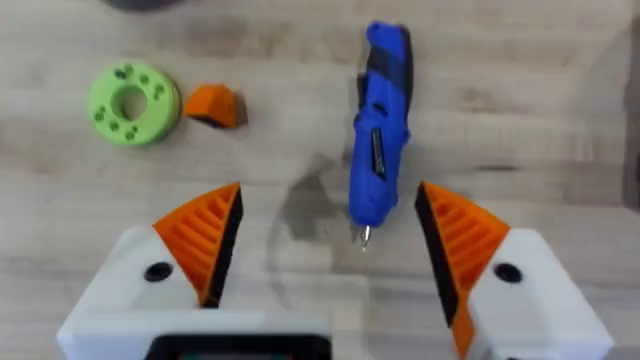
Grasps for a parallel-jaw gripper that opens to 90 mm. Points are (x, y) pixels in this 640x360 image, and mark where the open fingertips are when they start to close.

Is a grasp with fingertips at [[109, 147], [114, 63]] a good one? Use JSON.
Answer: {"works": true}

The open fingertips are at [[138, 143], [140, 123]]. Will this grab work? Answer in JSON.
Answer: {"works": false, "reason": "too_narrow"}

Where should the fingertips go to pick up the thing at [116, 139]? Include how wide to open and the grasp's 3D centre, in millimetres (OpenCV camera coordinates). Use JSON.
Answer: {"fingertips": [[149, 150], [158, 66]], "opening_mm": 90, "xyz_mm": [-180, -70, 386]}

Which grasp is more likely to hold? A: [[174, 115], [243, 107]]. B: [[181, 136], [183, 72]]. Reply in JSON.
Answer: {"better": "A", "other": "slips"}

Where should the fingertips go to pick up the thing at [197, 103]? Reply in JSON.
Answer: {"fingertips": [[210, 136], [211, 72]]}

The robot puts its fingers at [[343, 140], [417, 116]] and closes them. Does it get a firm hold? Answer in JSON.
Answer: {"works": true}

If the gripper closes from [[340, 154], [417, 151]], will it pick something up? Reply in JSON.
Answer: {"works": true}

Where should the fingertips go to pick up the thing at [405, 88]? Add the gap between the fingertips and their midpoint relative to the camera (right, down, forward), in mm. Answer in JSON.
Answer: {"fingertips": [[343, 122], [420, 128]], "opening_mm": 78, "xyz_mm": [58, -49, 369]}

